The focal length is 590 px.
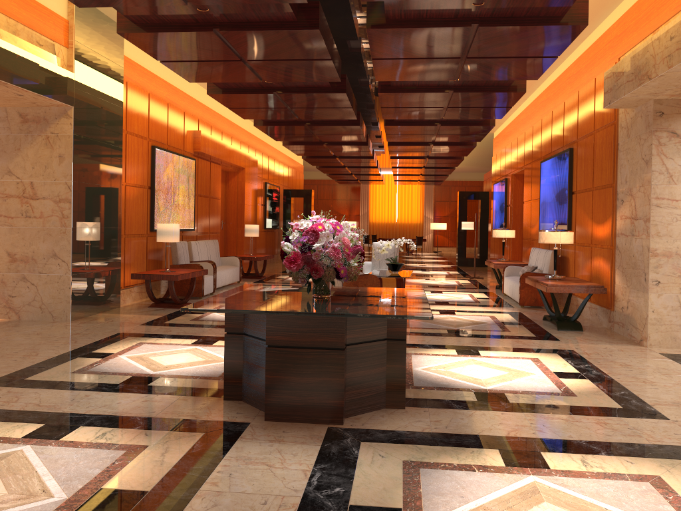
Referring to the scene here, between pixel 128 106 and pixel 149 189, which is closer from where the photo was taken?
pixel 128 106

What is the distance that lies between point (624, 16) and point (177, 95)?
7629mm

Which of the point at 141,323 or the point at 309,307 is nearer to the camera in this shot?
the point at 309,307

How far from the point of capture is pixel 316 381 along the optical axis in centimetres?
382

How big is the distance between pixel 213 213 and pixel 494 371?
9216 mm

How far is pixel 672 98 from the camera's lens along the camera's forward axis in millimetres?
6396

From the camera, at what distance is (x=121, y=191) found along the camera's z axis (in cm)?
881

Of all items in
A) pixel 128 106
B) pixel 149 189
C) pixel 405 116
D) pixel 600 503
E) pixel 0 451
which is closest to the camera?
pixel 600 503

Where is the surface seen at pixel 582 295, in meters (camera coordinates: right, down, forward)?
(3.58, 0.93, 8.73)

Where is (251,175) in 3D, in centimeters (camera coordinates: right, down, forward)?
(-241, -152, 1600)

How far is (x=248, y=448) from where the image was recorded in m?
3.39

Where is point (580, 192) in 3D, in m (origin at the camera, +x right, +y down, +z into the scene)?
(3.66, -0.60, 8.96)

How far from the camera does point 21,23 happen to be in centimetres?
657

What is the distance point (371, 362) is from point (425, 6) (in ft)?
11.3

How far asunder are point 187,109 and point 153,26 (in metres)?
5.58

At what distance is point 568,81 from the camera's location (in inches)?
384

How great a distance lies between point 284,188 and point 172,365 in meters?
16.2

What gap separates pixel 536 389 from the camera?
4729 mm

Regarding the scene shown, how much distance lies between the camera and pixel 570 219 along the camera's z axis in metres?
9.34

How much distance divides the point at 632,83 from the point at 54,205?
22.8 ft

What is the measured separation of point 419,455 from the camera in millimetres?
3323

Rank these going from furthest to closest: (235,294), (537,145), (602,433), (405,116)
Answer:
(537,145)
(405,116)
(235,294)
(602,433)
